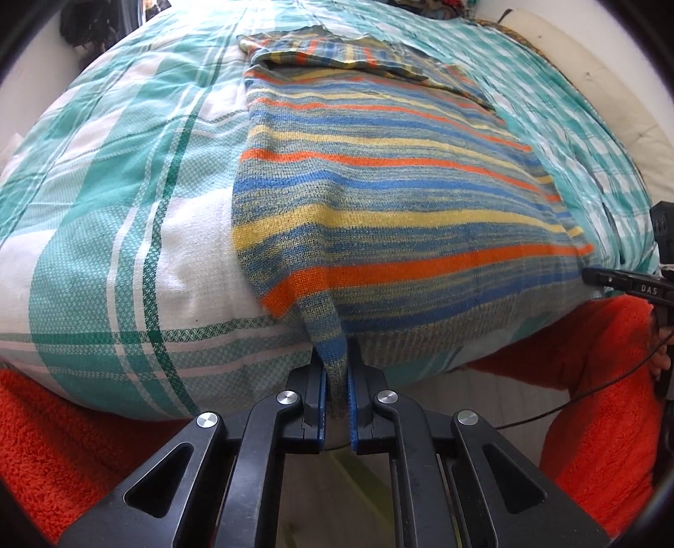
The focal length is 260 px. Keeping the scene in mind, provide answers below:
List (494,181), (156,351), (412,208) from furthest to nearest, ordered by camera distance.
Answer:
(494,181), (412,208), (156,351)

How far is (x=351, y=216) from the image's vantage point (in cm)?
11.7

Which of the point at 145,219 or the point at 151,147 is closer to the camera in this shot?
the point at 145,219

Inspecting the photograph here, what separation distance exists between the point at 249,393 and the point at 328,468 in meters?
0.526

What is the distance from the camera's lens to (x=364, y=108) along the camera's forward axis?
0.614ft

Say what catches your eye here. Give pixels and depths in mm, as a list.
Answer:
- bed (127, 202): 111 mm

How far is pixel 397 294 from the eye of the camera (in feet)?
0.387

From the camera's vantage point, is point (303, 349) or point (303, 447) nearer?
point (303, 447)

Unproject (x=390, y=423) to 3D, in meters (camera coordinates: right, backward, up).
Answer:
(0.017, -0.068, -0.042)

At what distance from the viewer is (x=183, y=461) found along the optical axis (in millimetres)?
48

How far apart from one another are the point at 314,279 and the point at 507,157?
0.276 metres

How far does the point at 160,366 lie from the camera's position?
96mm

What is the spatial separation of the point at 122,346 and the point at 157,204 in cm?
7.5

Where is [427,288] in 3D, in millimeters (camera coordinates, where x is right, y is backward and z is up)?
(46, -123, -4)

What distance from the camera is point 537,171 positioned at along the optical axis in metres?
0.239

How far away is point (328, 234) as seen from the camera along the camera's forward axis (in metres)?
0.109

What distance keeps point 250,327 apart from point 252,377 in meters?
0.028

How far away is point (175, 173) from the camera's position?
126mm
